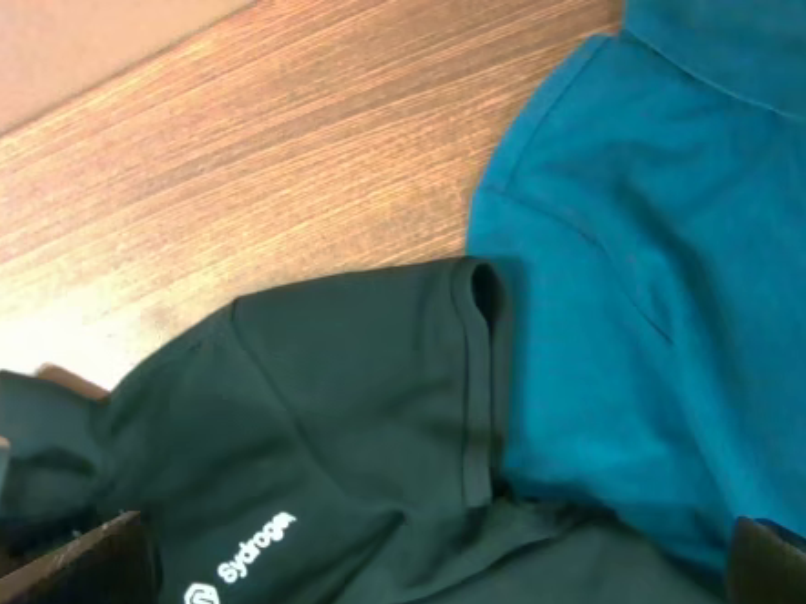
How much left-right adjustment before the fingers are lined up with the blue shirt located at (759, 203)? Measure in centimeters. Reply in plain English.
The horizontal offset in the image from the tool tip to the blue shirt located at (759, 203) is 16.5 centimeters right.
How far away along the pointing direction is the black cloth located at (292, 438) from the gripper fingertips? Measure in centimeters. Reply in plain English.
Counting only the direction the gripper points, the black cloth located at (292, 438) is ahead of the jaw tips by 22.1 centimeters.
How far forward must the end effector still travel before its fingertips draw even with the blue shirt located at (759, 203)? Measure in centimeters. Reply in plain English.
The along-axis distance from the fingertips to the blue shirt located at (759, 203) works out to 25.2 centimeters.
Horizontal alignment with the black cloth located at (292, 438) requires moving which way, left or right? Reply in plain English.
To center on the black cloth located at (292, 438), the arm must translate left.
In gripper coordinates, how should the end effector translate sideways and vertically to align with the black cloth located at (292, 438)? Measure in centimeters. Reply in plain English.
Aligning the claw with the black cloth located at (292, 438) in the gripper frame takes 9.9 centimeters left and 13.7 centimeters down.
